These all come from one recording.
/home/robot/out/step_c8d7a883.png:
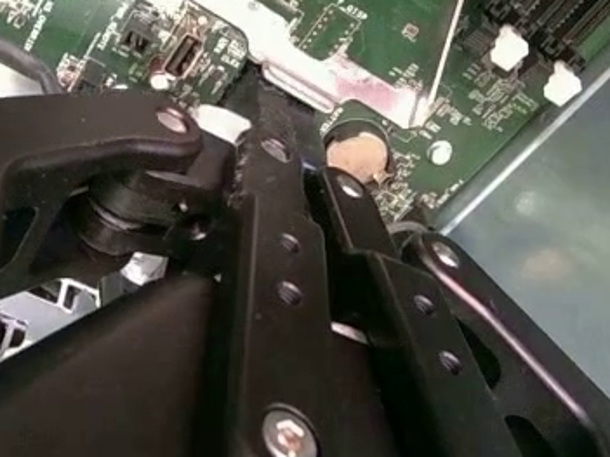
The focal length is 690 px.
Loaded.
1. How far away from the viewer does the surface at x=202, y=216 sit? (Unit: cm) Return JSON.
{"answer_cm": 11.8}
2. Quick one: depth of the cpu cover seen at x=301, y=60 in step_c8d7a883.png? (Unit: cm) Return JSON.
{"answer_cm": 19.6}
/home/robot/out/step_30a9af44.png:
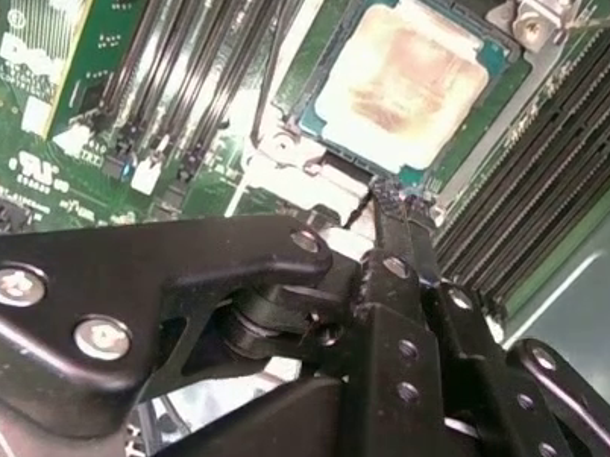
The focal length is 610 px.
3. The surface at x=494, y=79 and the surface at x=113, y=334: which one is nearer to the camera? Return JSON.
{"answer": "surface at x=113, y=334"}
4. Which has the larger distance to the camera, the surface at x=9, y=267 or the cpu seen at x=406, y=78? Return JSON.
{"answer": "cpu seen at x=406, y=78"}
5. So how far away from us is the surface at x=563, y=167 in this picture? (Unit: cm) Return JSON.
{"answer_cm": 20.1}
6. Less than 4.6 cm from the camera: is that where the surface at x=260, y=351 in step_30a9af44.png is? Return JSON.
{"answer": false}
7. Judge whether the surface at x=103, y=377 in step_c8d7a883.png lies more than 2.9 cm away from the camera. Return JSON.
{"answer": true}
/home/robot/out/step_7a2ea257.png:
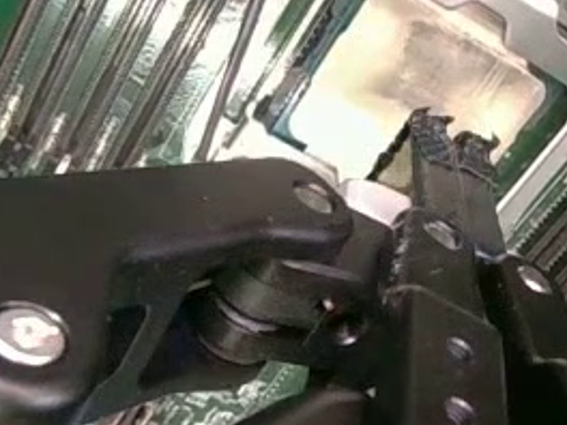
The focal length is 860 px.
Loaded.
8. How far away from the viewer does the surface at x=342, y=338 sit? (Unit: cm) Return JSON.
{"answer_cm": 11.4}
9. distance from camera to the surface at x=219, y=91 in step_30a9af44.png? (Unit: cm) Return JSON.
{"answer_cm": 19.4}
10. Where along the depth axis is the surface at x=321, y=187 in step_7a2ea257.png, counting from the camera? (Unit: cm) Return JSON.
{"answer_cm": 11.8}
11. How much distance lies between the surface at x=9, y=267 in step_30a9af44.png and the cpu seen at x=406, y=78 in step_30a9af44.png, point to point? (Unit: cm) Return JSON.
{"answer_cm": 13.6}
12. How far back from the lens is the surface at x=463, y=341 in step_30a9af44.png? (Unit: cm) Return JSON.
{"answer_cm": 11.1}
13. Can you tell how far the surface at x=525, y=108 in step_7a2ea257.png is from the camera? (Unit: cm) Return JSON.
{"answer_cm": 17.4}
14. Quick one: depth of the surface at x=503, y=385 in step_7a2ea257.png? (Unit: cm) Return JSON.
{"answer_cm": 9.0}
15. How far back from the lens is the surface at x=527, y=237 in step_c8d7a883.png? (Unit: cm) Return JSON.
{"answer_cm": 20.7}
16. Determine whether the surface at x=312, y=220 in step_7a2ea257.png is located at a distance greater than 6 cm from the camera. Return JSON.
{"answer": true}
